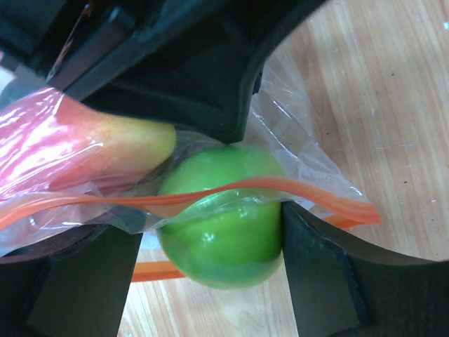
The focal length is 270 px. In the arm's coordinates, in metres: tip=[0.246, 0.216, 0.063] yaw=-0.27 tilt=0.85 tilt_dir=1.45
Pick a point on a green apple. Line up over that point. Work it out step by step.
Green apple: at (222, 242)
Spot straight below the gripper: (210, 202)
Offset right in the picture ≈ 0.011 m
Offset up in the picture ≈ -0.013 m
Picture right, in the arm's axes = (cos(yaw), sin(yaw)) = (cos(-0.27), sin(-0.27)) = (0.964, -0.267)
Picture up, in the arm's axes = (-sin(yaw), cos(yaw)) = (0.267, 0.964)
Move = offset right × picture right + offset up × picture up = 0.011 × (0.964, -0.267) + (-0.013) × (0.267, 0.964) = (0.007, -0.015) m
Target = tip + move = (0.246, 0.216) + (0.007, -0.015) = (0.253, 0.201) m
Distance to move = √(0.007² + (-0.015)²) = 0.017 m
Already lined up (within 0.02 m)? 0.017 < 0.02, so yes
